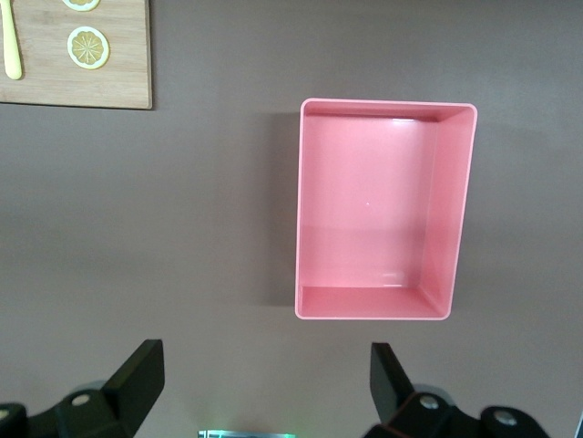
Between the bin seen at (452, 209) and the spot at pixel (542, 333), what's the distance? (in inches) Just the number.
13.6
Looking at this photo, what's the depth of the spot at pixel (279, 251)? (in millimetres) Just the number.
615
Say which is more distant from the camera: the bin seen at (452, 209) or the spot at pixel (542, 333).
spot at pixel (542, 333)
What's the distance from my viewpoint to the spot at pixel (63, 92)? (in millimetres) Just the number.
541
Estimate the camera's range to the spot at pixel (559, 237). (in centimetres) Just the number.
62.1
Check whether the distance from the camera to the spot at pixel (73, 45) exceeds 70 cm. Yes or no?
no
